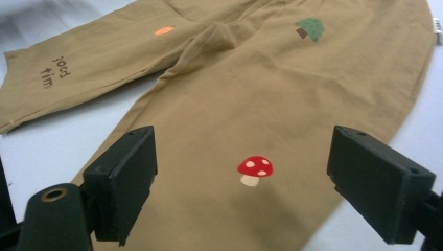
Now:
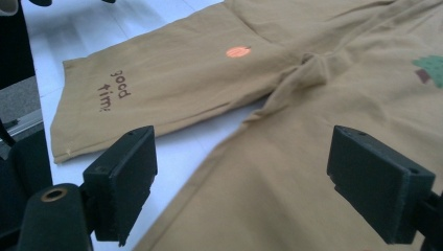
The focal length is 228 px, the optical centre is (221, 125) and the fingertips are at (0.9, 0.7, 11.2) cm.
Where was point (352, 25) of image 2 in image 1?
[254, 1]
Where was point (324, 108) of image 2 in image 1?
[228, 64]
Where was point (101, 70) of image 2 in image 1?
[42, 58]
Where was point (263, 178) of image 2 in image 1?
[178, 118]
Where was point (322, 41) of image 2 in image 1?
[231, 15]
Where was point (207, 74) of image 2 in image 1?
[136, 50]
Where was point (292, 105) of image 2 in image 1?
[205, 65]
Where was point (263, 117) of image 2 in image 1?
[178, 75]
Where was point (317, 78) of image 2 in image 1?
[221, 41]
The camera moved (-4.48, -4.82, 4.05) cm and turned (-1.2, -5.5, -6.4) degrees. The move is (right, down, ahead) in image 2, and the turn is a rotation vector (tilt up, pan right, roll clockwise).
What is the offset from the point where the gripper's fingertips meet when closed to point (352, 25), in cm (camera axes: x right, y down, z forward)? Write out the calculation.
Match in image 1: (254, 1)
Lens distortion: small
Without the rotation = (254, 1) rotated by (1.2, 5.5, 6.4) degrees = (292, -2)
Parallax in x = 292 - 352 = -60 px
Pixels from centre = 292 - 221 = 71 px
Depth = (focal length × move right - pixels from centre × move ahead) / parallax = (228 × (-4.48) - 71 × 4.05) / (-60) = (-1021.44 - 287.55) / (-60) = -1308.99 / (-60) = 21.8 cm
Right of the camera ≈ 12.7 cm
Down from the camera ≈ -9.6 cm
Offset = (right, down, depth) - fingertips = (12.7, -9.6, 21.8) - (0.9, 0.7, 11.2) = (11.8, -10.3, 10.6) cm
Between the fingers? no
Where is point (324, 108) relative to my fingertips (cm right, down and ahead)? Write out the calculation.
Match in image 1: (228, 64)
Lens distortion: small
Without the rotation = (228, 64) rotated by (1.2, 5.5, 6.4) degrees = (257, 61)
Parallax in x = 257 - 324 = -67 px
Pixels from centre = 257 - 221 = 36 px
Depth = (focal length × move right - pixels from centre × move ahead) / parallax = (228 × (-4.48) - 36 × 4.05) / (-67) = (-1021.44 - 145.8) / (-67) = -1167.24 / (-67) = 17.4 cm
Right of the camera = (x - centre x) × depth / focal length = (324 - 221) × 17.4 / 228 = 7.9 cm
Down from the camera = (y - centre y) × depth / focal length = (108 - 125) × 17.4 / 228 = -1.3 cm
Offset = (right, down, depth) - fingertips = (7.9, -1.3, 17.4) - (0.9, 0.7, 11.2) = (7.0, -2.0, 6.2) cm
Between the fingers? no
